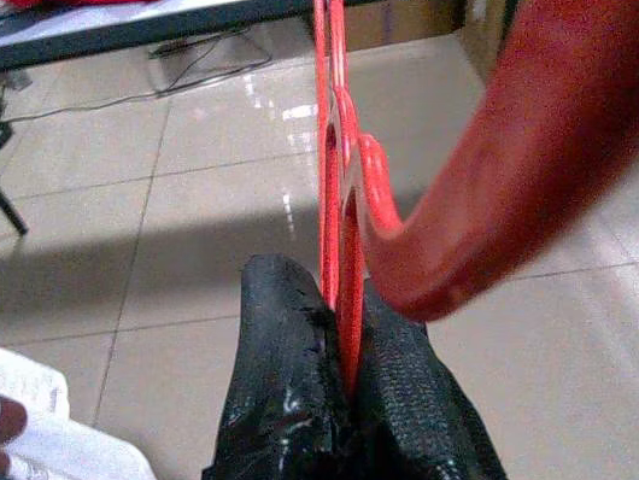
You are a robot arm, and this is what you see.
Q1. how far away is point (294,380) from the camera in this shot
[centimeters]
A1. The camera is 6.0 cm from point (294,380).

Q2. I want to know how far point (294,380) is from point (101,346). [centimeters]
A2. Somewhere around 109.7 cm.

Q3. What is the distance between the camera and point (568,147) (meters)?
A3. The depth is 0.053 m.

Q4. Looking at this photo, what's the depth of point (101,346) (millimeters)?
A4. Looks like 1029 mm.

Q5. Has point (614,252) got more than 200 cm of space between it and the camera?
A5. no

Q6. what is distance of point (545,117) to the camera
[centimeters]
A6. About 5.4 cm from the camera.

